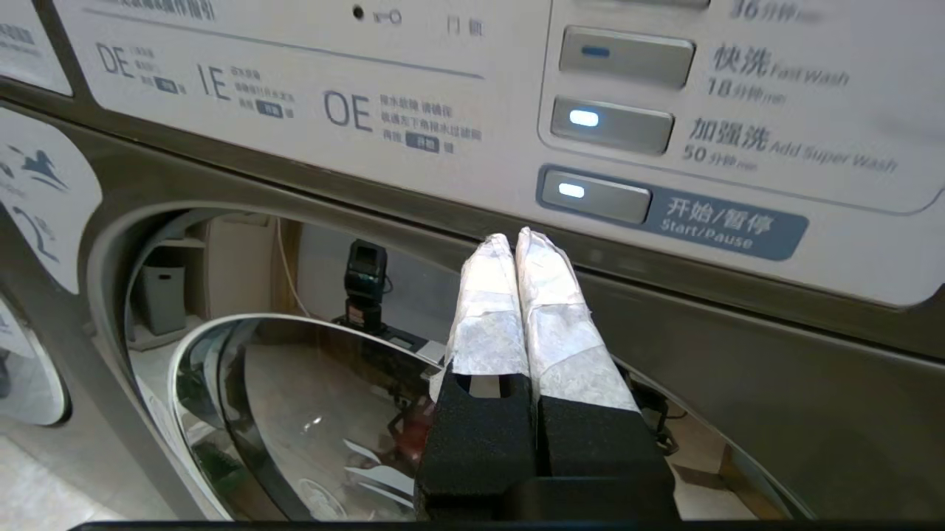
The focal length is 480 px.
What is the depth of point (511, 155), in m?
0.143
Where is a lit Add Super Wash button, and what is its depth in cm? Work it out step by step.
Position in the image: (611, 124)
Endpoints: (551, 117), (669, 135)
Size in pixels = sqrt((669 - 551)^2 + (135 - 117)^2) = 119 px
Actual size ≈ 3.1 cm
Distance from the camera = focal length * actual size / size in pixels = 480 * 3.1 / 119 = 12.5 cm
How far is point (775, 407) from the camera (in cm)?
15.1
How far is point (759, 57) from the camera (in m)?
0.107
